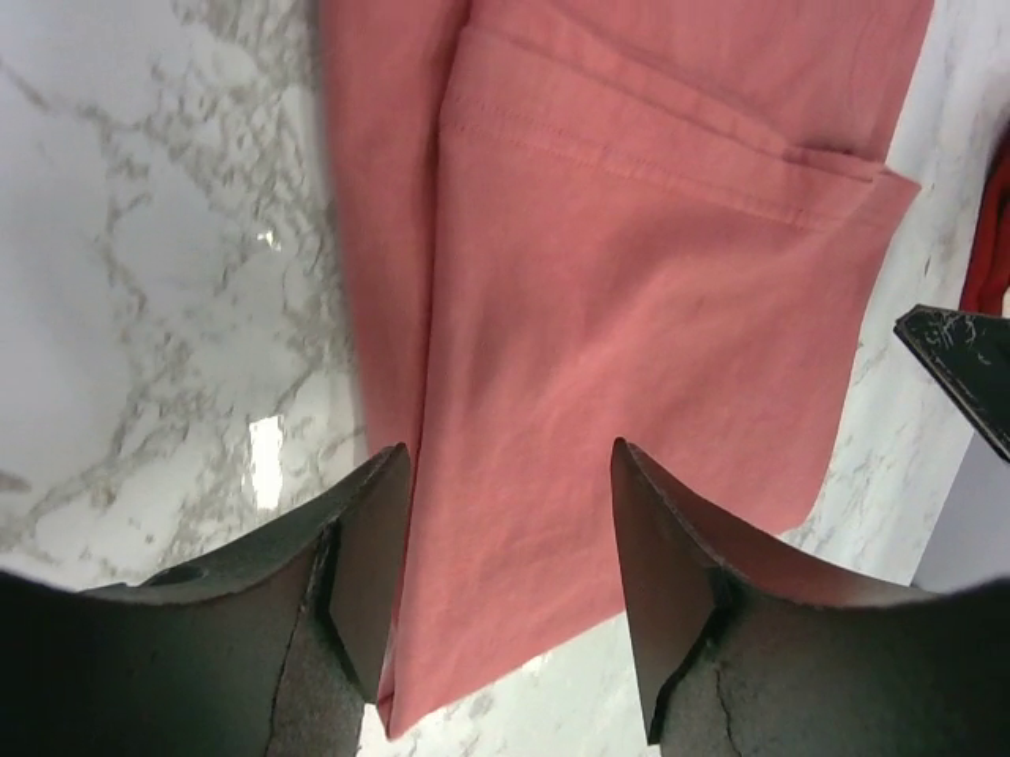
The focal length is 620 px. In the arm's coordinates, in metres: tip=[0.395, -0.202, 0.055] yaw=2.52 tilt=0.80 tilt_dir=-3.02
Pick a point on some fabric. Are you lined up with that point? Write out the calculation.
Fabric: pixel (622, 213)
Going straight down, the gripper lands at: (447, 419)
Gap right in the picture ≈ 0.067 m
Gap up in the picture ≈ 0.051 m
Picture right, in the arm's axes = (cos(yaw), sin(yaw)) = (cos(2.52), sin(2.52)) = (-0.813, 0.582)
Picture up, in the arm's axes = (-sin(yaw), cos(yaw)) = (-0.582, -0.813)
Move = gap right × picture right + gap up × picture up = 0.067 × (-0.813, 0.582) + 0.051 × (-0.582, -0.813) = (-0.084, -0.002) m
Goal = tip + move = (0.395, -0.202) + (-0.084, -0.002) = (0.311, -0.204) m
Length of the move = √((-0.084)² + (-0.002)²) = 0.084 m
Lined up (within 0.02 m)? 0.084 ≥ 0.02, so no
